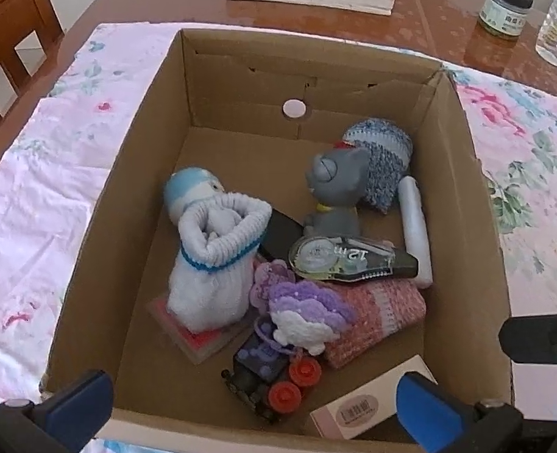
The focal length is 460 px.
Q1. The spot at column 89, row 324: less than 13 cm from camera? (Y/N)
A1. N.

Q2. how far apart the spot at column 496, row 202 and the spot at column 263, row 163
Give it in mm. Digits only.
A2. 220

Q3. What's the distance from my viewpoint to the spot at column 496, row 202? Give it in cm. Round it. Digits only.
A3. 39

